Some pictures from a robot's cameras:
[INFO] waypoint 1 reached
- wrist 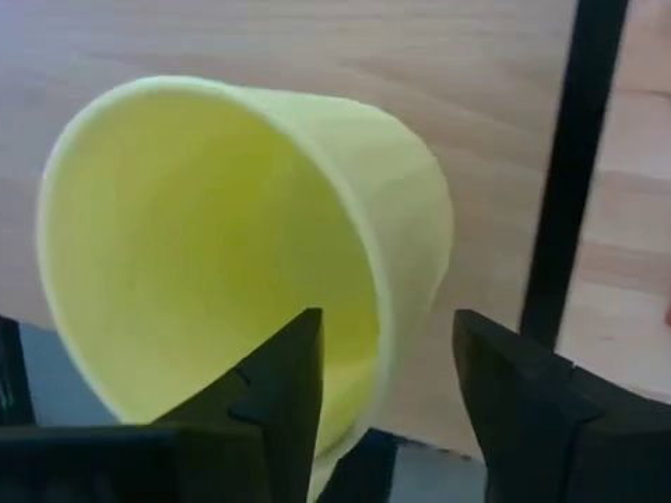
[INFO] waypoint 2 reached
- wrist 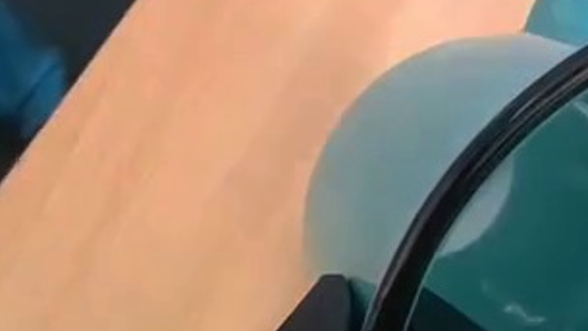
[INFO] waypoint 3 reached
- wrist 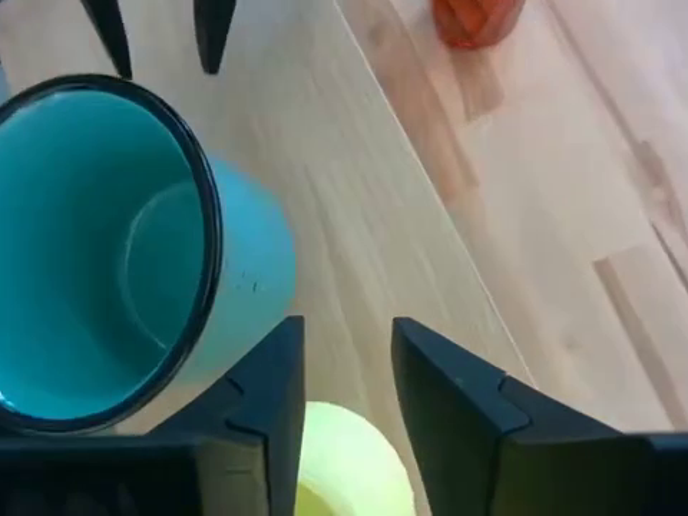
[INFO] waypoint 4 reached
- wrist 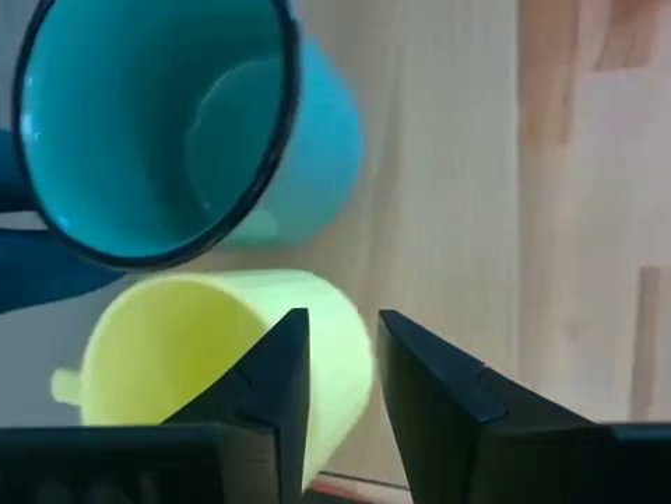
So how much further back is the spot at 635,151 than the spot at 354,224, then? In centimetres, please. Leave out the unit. 8.5
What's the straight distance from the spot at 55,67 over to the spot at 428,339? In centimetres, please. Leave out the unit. 16.4
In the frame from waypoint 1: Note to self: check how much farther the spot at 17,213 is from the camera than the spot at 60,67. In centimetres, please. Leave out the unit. 3.9
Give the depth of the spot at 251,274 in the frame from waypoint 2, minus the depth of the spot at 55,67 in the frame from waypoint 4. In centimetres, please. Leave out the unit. 4.7
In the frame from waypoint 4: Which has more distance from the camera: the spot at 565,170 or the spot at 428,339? spot at 565,170
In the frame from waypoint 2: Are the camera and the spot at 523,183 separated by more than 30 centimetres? no
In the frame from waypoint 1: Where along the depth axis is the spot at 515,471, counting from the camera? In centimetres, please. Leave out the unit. 7.6
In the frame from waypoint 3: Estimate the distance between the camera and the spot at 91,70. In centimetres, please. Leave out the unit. 26.3
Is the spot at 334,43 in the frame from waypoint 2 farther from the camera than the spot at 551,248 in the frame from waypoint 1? yes
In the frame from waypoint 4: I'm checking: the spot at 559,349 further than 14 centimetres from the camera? yes
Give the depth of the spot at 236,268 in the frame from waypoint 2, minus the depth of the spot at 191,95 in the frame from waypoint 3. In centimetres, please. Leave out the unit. -4.3
